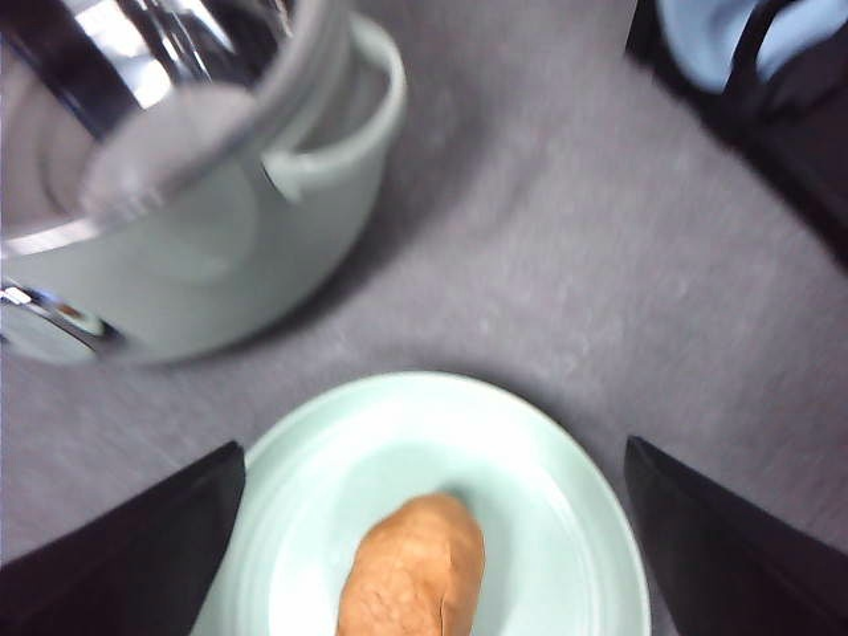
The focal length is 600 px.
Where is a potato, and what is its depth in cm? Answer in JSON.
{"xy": [416, 575], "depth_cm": 23.1}
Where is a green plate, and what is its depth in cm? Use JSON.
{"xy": [384, 440], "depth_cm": 29.9}
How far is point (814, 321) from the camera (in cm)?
31.2
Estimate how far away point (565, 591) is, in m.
0.271
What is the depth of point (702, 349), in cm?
31.1
